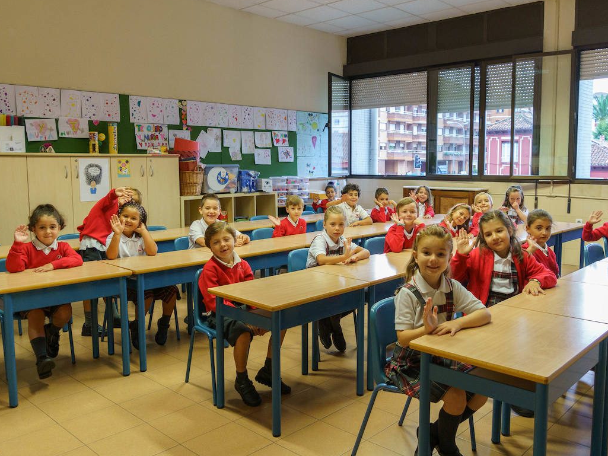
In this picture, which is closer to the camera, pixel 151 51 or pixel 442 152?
pixel 151 51

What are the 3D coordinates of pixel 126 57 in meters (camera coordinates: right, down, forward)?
(-2.04, -1.96, 6.16)

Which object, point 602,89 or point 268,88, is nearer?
point 602,89

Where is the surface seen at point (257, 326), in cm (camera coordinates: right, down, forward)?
(-22, 48, 263)

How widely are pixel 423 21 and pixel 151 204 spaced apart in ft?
15.8

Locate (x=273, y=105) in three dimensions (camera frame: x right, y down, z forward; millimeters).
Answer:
(-447, -1802, 7746)

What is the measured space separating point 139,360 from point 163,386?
1.44 feet

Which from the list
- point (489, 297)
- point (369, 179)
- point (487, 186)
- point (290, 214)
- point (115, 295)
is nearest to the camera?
point (489, 297)

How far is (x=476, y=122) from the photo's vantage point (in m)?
7.58

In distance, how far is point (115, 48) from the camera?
6.07 meters

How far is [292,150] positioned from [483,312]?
6278 millimetres

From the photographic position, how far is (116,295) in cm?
335

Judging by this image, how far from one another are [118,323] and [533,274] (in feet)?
9.52

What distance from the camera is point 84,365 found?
3590 mm

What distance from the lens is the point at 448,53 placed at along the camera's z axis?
7.58 metres

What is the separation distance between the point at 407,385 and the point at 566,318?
705mm

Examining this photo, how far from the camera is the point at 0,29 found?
207 inches

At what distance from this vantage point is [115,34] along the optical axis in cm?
605

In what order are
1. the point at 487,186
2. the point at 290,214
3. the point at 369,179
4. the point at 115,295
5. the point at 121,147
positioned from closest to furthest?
the point at 115,295 < the point at 290,214 < the point at 121,147 < the point at 487,186 < the point at 369,179

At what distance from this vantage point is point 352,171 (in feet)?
29.6

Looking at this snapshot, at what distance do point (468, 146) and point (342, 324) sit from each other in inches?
170

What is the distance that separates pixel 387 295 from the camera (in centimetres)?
329

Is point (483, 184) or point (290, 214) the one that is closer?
point (290, 214)
